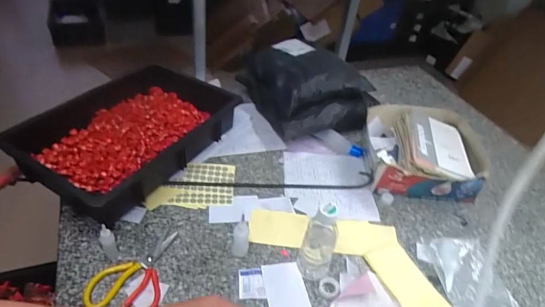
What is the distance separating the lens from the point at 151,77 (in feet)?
3.412

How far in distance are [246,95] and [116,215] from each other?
1.700 ft

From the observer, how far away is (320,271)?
27.38 inches

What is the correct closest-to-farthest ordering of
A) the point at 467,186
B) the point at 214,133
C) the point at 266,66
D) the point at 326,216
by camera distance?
the point at 326,216, the point at 467,186, the point at 214,133, the point at 266,66

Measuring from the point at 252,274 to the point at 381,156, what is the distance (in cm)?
39.3

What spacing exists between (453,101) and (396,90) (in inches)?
7.46

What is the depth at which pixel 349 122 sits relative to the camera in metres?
1.003

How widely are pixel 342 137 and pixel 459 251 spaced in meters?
0.388

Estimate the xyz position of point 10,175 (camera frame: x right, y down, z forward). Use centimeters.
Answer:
(-53.8, 4.5, 77.6)

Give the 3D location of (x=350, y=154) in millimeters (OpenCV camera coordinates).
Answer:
(200, 3, 967)

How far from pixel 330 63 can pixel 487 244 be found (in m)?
0.604

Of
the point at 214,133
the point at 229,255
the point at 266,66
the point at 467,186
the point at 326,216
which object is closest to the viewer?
the point at 326,216

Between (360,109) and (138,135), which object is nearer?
(138,135)

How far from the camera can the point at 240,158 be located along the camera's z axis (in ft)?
3.003

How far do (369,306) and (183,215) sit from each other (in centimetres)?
39.2

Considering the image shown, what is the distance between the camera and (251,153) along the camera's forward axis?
95.5 cm

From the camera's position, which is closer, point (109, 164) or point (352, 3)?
point (109, 164)

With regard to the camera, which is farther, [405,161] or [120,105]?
[120,105]

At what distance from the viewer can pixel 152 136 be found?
0.880m

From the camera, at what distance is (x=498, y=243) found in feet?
2.627

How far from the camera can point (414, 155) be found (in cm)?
84.4

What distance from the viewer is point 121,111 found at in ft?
3.106

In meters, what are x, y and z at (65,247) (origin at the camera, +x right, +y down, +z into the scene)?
(-0.380, 0.173, 0.693)
